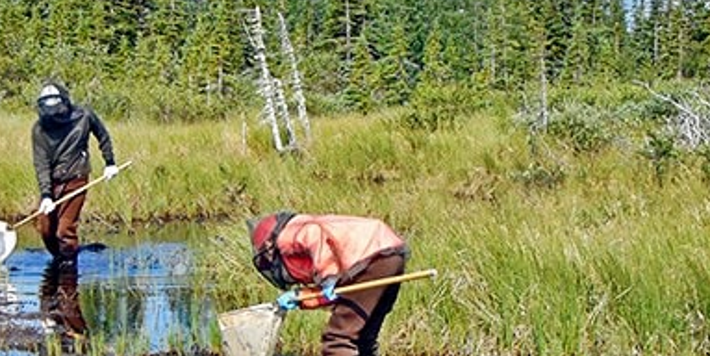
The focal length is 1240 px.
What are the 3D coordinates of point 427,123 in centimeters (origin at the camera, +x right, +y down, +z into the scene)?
(126, -95, 2155)

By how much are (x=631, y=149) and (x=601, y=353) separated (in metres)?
9.58

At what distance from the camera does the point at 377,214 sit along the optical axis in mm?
13783

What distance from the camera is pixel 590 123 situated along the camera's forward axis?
738 inches

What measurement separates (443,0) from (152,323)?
55184 mm

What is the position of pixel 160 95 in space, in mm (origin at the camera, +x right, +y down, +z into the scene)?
(-5128, -2172, 32697)

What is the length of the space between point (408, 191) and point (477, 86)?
29408 millimetres

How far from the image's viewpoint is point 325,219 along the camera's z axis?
700 cm

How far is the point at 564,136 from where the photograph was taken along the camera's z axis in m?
18.8

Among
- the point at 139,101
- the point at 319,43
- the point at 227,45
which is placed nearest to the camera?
the point at 139,101

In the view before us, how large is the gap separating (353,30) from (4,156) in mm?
42154

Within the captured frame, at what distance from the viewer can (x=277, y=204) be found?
47.5 ft

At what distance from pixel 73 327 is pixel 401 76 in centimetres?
4212

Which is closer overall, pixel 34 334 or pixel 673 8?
pixel 34 334

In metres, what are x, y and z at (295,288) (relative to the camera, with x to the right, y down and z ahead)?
(-0.35, 0.65, 7.30)

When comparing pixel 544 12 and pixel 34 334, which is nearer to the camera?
pixel 34 334

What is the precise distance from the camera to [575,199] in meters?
12.9

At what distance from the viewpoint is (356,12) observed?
191ft

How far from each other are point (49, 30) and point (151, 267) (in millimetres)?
42074

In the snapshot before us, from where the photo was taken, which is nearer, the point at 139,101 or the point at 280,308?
the point at 280,308

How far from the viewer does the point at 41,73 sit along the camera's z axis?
141 ft

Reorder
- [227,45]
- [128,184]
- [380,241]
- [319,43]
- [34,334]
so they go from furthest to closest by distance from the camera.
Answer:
[319,43], [227,45], [128,184], [34,334], [380,241]

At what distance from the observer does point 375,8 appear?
5776 centimetres
